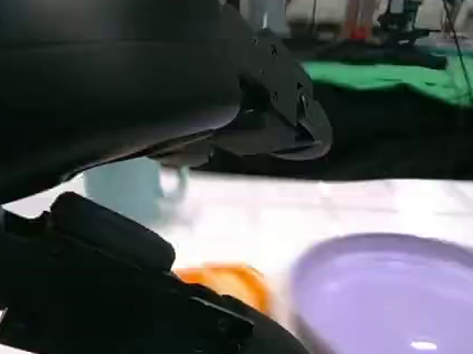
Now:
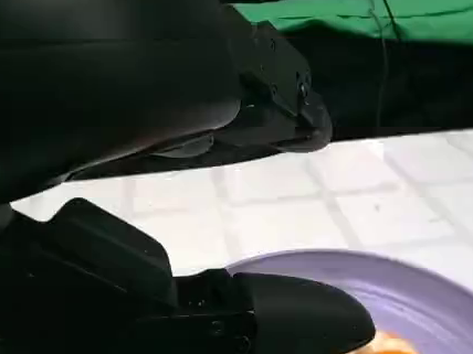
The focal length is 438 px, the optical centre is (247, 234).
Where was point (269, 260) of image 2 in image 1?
[373, 238]
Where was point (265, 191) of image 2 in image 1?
[358, 204]
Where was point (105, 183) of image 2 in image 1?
[230, 182]
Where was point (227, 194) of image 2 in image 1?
[328, 202]
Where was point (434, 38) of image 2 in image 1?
out of view
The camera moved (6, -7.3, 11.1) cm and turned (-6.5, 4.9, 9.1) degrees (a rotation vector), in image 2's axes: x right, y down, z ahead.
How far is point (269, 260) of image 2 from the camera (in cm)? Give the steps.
Match in image 1: (373, 238)
Lens distortion: small
With the camera's turn undone = (373, 238) rotated by (6.5, -4.9, -9.1) degrees = (329, 172)
Shift in y = 172 − 260 = -88 px
Pixels from centre = 172 − 234 = -62 px
Depth = (focal length × move down − pixels from centre × move ahead) ÷ shift = (438 × (-7.3) − (-62) × 11.1) ÷ (-88) = (-3197.4 − (-688.2)) ÷ (-88) = -2509.2 ÷ (-88) = 28.5 cm
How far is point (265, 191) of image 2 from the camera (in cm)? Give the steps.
Match in image 1: (358, 204)
Lens distortion: small
With the camera's turn undone = (358, 204) rotated by (6.5, -4.9, -9.1) degrees = (310, 140)
Shift in y = 140 − 191 = -51 px
Pixels from centre = 140 − 234 = -94 px
Depth = (focal length × move down − pixels from centre × move ahead) ÷ shift = (438 × (-7.3) − (-94) × 11.1) ÷ (-51) = (-3197.4 − (-1043.4)) ÷ (-51) = -2154 ÷ (-51) = 42.2 cm
